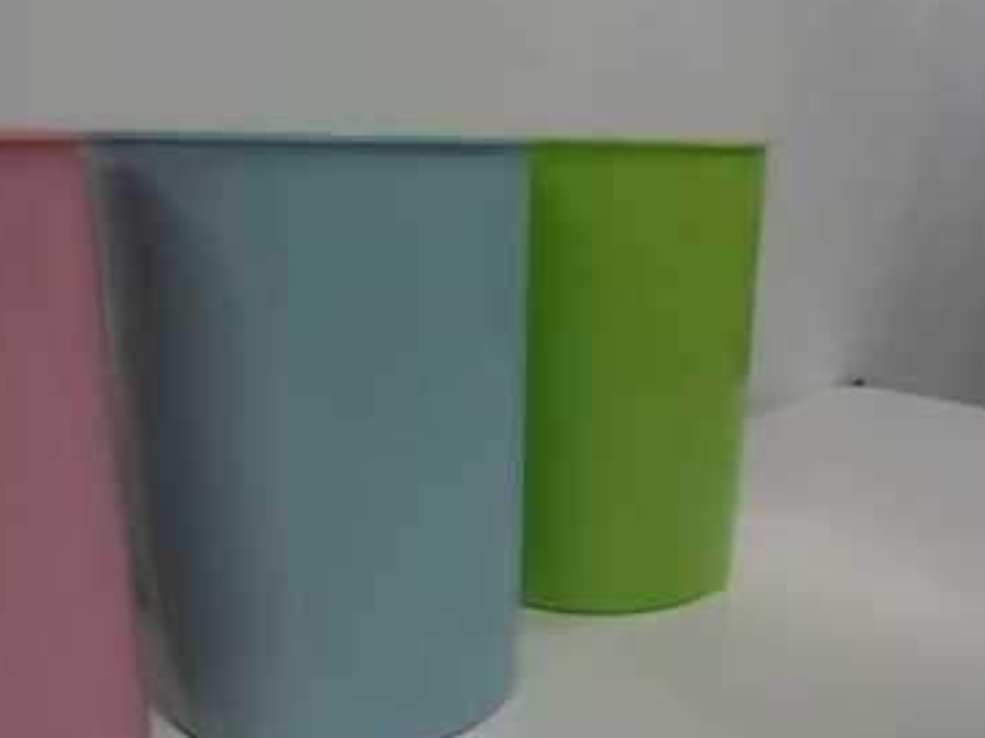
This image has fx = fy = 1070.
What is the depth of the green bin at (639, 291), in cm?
49.9
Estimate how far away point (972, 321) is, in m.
1.183
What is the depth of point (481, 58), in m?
0.605
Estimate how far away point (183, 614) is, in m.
0.388
